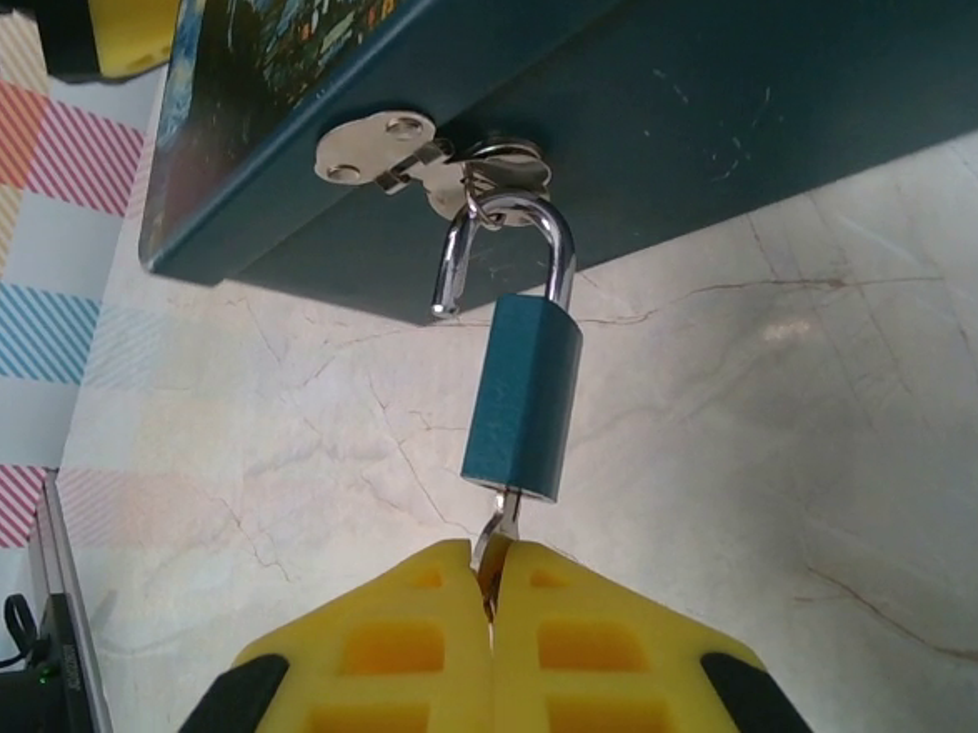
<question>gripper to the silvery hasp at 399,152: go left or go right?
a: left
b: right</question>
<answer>a: left</answer>
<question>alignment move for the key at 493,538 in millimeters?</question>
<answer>0 millimeters right / 9 millimeters up</answer>
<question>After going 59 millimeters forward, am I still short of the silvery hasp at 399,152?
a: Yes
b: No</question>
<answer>b: No</answer>
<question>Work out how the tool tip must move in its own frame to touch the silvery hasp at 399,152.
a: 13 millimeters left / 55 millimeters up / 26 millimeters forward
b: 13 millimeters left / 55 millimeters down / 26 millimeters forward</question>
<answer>a: 13 millimeters left / 55 millimeters up / 26 millimeters forward</answer>
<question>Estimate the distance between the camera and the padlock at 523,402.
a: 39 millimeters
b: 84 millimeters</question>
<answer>b: 84 millimeters</answer>
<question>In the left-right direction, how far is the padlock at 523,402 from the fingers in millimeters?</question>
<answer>4 millimeters right</answer>
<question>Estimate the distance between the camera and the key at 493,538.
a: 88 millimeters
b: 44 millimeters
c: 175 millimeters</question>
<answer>a: 88 millimeters</answer>
